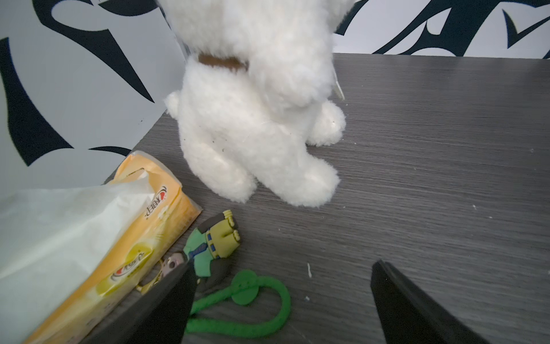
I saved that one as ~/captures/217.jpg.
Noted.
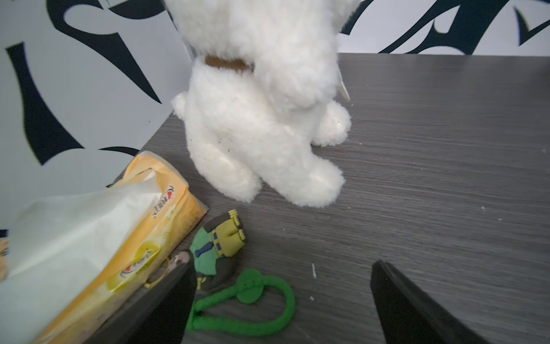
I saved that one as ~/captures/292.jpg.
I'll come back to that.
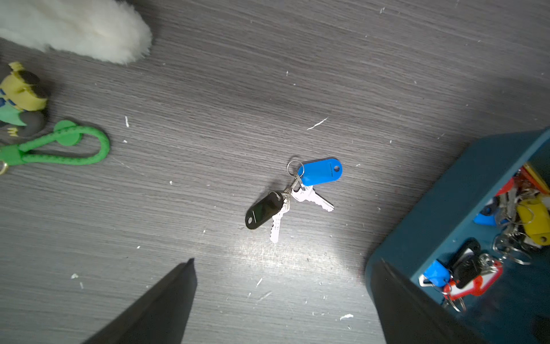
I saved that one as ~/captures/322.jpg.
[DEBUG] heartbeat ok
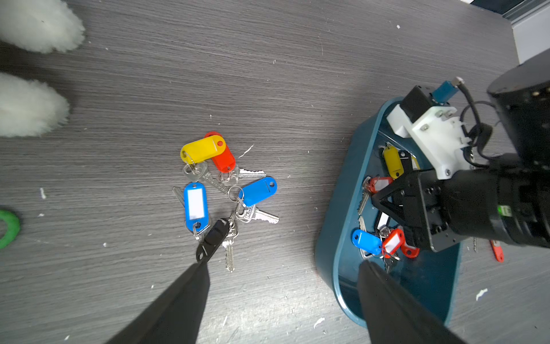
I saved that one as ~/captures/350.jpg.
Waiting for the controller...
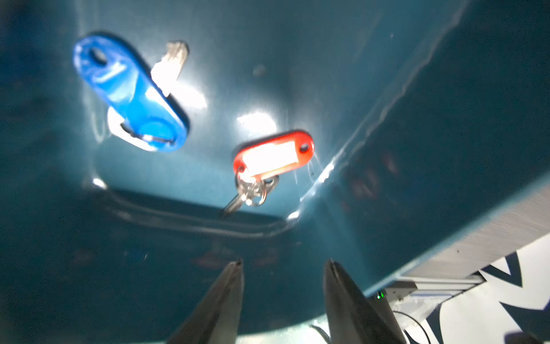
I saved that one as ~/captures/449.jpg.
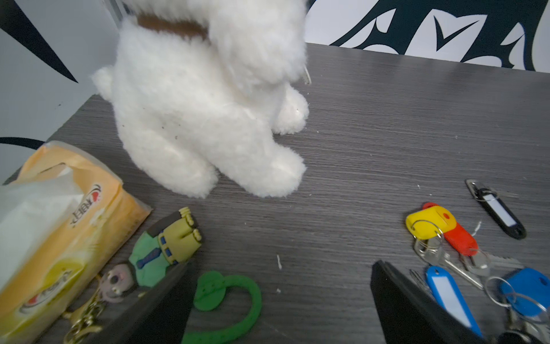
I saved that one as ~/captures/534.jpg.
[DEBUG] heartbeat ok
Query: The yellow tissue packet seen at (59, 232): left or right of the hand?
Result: Left
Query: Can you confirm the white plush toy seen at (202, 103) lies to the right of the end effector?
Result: No
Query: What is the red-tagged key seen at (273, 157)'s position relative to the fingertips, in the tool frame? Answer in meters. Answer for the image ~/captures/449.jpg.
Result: Left: 0.003 meters, then up: 0.043 meters, then forward: 0.038 meters
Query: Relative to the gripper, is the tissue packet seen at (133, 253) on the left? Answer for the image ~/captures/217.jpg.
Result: Yes
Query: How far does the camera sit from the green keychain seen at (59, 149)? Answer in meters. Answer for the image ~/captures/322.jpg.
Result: Around 0.183 meters
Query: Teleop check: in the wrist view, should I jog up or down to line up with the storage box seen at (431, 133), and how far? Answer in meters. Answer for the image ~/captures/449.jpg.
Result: Up: 0.061 meters
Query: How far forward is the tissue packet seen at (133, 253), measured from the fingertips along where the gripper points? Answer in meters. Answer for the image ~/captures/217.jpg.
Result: Around 0.039 meters
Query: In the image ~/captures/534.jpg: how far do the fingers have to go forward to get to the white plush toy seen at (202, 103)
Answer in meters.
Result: Around 0.052 meters
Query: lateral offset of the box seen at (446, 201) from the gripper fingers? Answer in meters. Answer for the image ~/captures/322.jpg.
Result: Right: 0.161 meters
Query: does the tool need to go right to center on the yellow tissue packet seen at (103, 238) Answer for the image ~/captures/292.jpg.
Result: No
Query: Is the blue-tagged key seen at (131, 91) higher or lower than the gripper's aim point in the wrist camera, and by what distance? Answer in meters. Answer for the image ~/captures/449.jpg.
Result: Up: 0.078 meters
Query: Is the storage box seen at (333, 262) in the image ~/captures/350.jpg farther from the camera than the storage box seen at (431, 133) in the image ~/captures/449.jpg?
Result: Yes
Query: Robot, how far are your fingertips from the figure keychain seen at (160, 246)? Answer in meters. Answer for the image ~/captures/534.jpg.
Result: Around 0.086 meters
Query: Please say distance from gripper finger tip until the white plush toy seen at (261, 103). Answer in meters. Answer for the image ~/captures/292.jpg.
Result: Around 0.096 meters
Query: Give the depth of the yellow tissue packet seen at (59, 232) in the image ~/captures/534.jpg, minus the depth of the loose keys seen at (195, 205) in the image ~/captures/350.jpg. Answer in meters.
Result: -0.089 meters
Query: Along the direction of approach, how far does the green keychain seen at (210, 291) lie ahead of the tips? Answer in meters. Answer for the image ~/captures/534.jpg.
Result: Around 0.017 meters
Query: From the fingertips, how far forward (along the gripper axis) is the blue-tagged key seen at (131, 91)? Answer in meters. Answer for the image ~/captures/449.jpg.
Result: Around 0.021 meters
